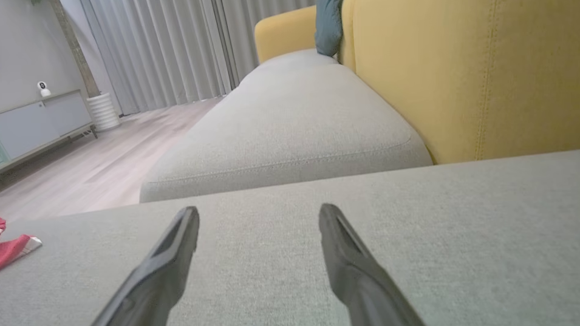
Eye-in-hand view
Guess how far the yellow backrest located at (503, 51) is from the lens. 40 cm
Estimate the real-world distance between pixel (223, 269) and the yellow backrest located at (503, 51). 42 cm
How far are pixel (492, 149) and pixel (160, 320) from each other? 50 cm
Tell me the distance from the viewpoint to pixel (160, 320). 7 cm
